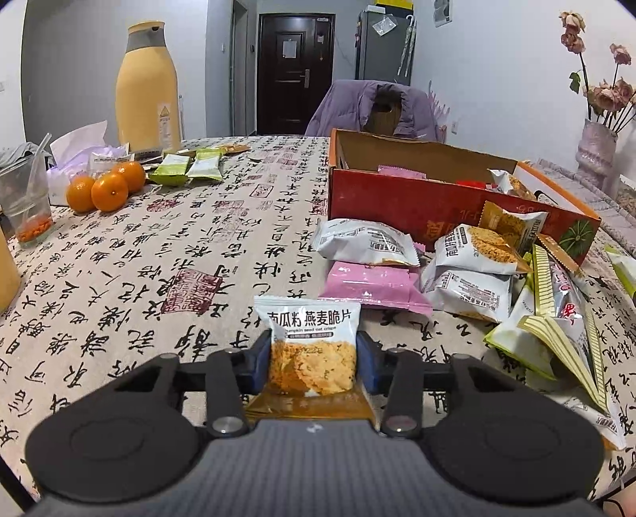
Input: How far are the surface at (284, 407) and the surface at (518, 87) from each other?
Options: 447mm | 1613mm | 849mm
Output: 1613mm
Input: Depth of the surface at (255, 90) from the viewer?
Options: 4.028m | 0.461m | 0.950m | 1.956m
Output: 4.028m
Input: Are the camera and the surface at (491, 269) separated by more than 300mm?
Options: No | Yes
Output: No
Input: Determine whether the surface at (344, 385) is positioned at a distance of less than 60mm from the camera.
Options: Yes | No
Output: No
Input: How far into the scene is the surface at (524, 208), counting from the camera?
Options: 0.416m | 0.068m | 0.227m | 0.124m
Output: 0.227m
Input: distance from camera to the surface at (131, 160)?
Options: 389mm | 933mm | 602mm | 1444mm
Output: 389mm
